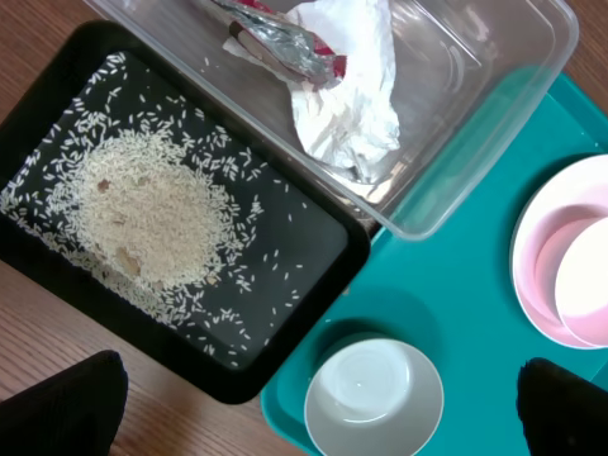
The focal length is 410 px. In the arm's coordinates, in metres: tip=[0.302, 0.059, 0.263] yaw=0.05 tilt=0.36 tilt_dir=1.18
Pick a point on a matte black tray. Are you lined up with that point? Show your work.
Matte black tray: pixel (321, 233)
Going straight down, the gripper lands at: (274, 228)
Error right in the image: about 0.042 m
Error up in the image: about -0.006 m
Image right, in the arm's axes = (cos(yaw), sin(yaw)) = (cos(0.05), sin(0.05)) = (0.999, 0.050)
Image up, in the arm's axes = (-sin(yaw), cos(yaw)) = (-0.050, 0.999)
Move = error right * image right + error up * image up = 0.042 * (0.999, 0.050) + (-0.006) * (-0.050, 0.999) = (0.042, -0.004) m
Goal = tip + move = (0.302, 0.059) + (0.042, -0.004) = (0.344, 0.055) m
Length of the move = sqrt(0.042^2 + (-0.004)^2) = 0.042 m
Lined up (within 0.02 m)? 0.042 >= 0.02, so no
